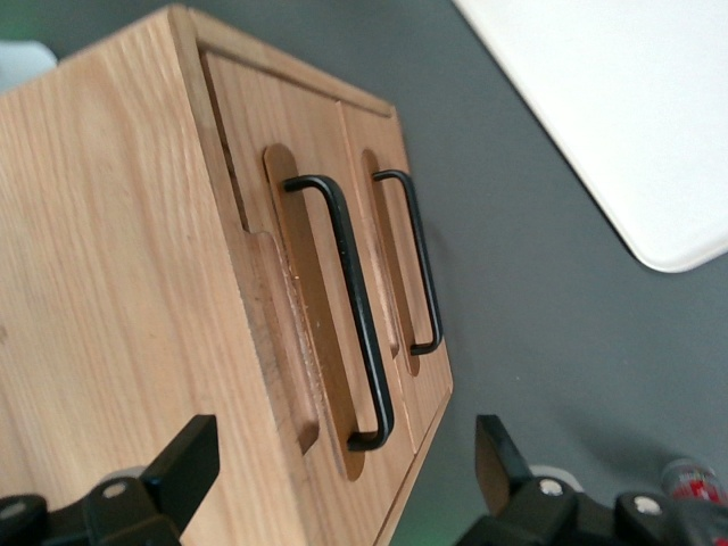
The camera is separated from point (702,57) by 38.6 cm.
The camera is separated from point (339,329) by 26.9 cm.
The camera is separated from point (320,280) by 25.7 cm.
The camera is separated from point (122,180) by 21.2 cm.
